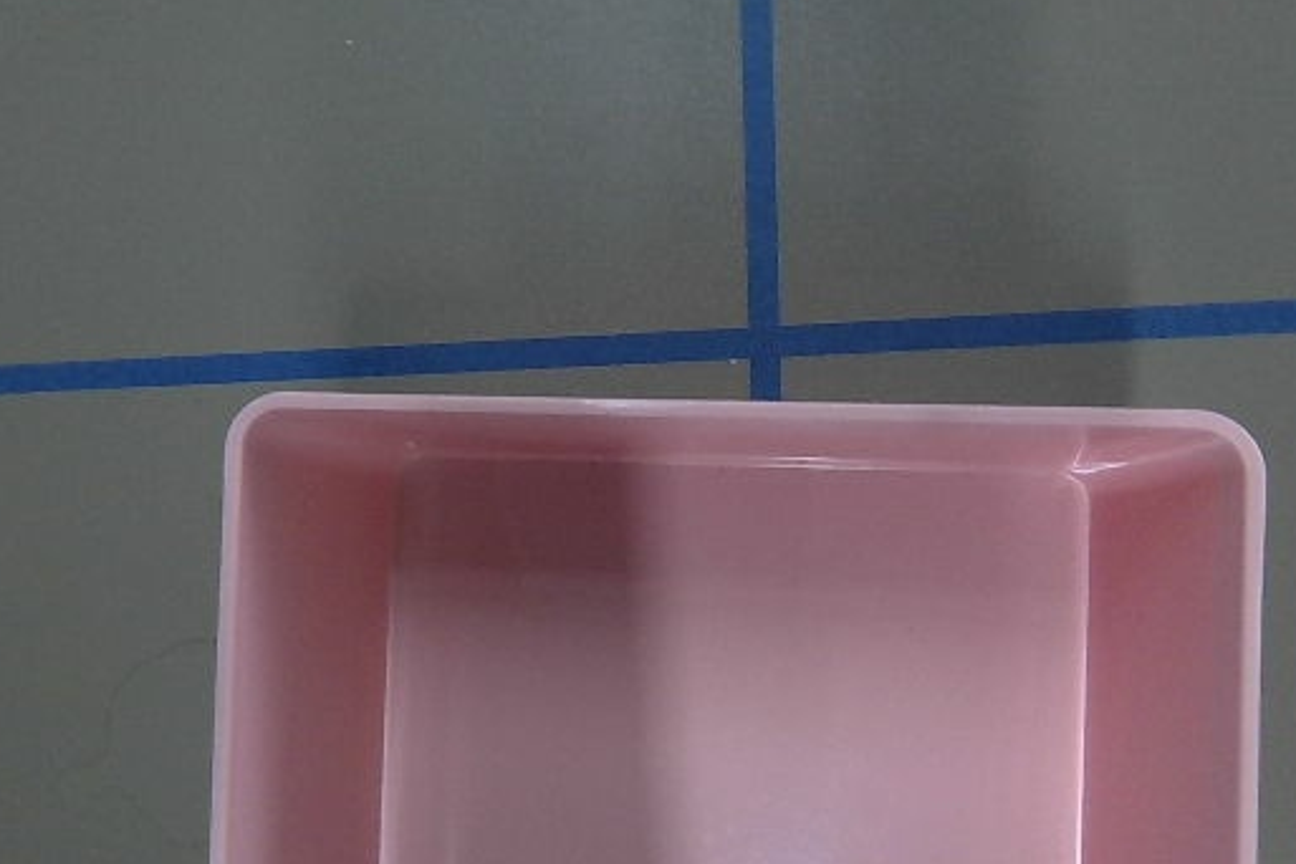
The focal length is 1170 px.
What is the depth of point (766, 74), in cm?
37.6
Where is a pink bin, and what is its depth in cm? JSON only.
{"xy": [683, 744], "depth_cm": 37.3}
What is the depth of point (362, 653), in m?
0.367
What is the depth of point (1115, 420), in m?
0.262
